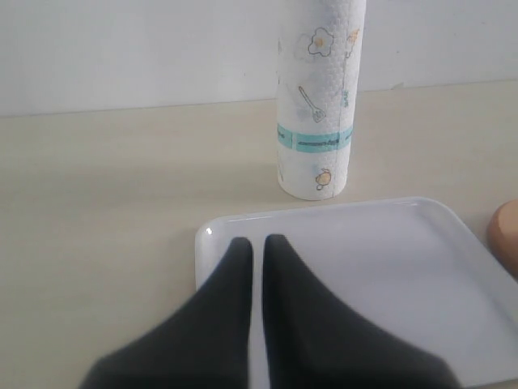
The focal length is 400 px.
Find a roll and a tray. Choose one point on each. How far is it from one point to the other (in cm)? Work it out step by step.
Roll: at (317, 97), depth ≈ 37.9 cm
Tray: at (388, 268), depth ≈ 35.7 cm
Offset in the image plane ≈ 16.8 cm
Depth offset = 37.9 - 35.7 = 2.2 cm
Total distance = sqrt(offset in the image plane^2 + depth offset^2) = sqrt(16.8^2 + 2.2^2) = 16.9 cm
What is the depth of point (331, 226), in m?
0.403
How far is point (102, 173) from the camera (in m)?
0.497
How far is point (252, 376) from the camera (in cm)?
28.4
